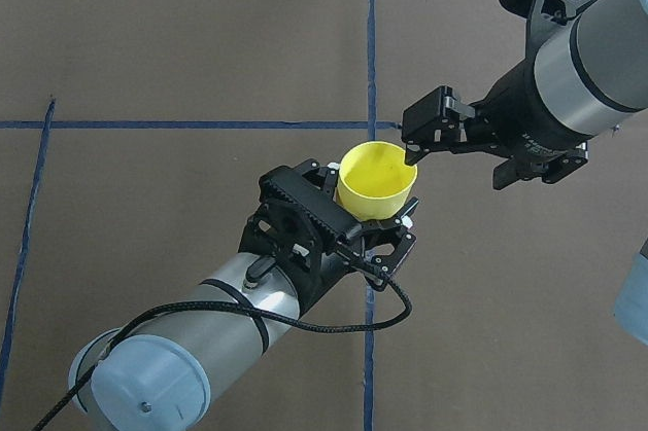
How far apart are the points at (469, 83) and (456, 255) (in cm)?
23.3
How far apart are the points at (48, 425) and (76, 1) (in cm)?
54.6
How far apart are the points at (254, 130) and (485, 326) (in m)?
0.369
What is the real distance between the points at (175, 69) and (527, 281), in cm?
51.6
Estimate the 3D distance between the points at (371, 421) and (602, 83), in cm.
47.1
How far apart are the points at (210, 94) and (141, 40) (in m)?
0.123
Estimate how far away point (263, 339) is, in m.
0.554
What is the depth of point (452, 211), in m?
0.860
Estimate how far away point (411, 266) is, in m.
0.832
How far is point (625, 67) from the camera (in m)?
0.425
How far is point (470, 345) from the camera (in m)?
0.799
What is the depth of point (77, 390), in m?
0.597
